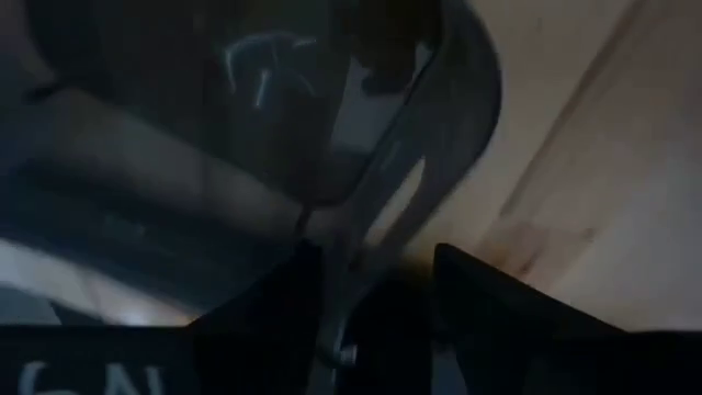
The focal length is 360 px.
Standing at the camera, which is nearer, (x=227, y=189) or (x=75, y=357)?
(x=75, y=357)

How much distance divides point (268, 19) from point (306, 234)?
0.098 meters

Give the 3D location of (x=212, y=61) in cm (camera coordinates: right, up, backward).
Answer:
(-5.6, 5.5, -13.9)

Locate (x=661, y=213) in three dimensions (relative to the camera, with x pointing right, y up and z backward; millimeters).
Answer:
(131, -5, -150)

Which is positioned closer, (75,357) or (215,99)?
(75,357)

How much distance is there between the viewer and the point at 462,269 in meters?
0.086

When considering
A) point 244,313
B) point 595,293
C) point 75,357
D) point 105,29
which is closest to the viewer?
point 75,357

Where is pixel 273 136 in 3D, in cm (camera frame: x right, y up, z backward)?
(-3.5, 2.8, -15.5)

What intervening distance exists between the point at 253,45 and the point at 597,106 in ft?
0.433

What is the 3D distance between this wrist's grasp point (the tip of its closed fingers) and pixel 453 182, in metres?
0.068

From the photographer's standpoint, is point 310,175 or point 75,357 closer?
point 75,357

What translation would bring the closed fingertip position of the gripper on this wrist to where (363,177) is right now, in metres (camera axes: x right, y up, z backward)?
(-0.006, 0.030, -0.050)

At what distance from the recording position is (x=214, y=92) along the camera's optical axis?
0.146 metres

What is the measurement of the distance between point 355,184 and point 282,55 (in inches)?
2.45

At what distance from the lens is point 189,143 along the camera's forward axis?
162 mm

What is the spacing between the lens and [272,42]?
13.1 cm

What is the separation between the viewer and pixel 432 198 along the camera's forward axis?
16.7 centimetres

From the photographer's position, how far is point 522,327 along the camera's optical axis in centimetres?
6.2

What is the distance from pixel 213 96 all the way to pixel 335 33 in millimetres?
58

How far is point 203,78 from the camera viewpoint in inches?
5.65

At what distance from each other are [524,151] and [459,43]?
2.14 inches

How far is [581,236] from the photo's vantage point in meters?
0.165

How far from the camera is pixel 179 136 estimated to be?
161 millimetres

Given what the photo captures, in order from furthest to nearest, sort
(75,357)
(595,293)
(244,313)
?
(595,293) > (244,313) > (75,357)

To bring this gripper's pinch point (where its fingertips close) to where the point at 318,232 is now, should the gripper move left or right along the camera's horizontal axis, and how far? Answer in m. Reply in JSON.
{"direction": "left", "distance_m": 0.028}

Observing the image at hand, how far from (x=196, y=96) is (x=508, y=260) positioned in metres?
0.168

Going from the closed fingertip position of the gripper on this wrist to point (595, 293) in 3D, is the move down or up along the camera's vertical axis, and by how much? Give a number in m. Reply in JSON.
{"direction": "down", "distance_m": 0.029}
